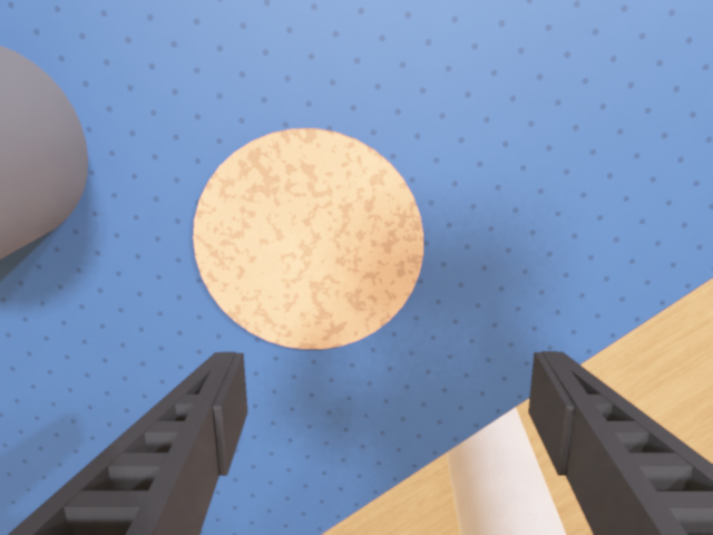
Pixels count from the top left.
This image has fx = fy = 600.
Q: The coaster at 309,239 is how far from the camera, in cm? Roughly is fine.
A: about 25 cm
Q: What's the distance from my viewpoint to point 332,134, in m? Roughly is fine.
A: about 0.23 m
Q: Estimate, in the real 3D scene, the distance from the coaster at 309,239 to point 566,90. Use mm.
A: about 116 mm
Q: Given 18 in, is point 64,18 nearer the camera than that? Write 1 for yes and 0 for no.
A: 1
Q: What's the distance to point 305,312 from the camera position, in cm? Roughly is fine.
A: about 26 cm
